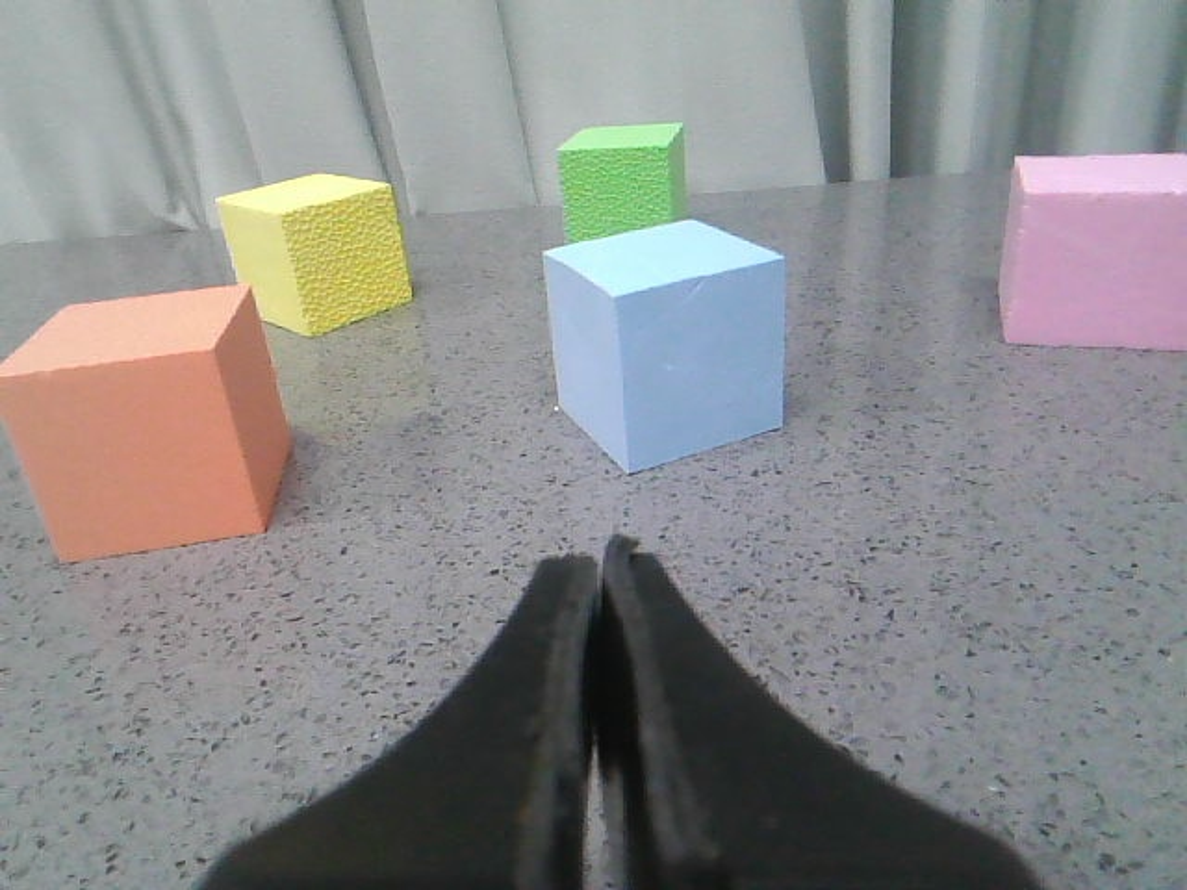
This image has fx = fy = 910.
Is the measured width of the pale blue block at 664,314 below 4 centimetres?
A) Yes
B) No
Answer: B) No
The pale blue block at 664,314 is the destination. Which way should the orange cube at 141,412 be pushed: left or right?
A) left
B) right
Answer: B) right
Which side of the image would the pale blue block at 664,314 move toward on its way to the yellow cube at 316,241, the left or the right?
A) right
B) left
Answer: B) left
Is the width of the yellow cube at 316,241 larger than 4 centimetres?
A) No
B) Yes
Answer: B) Yes
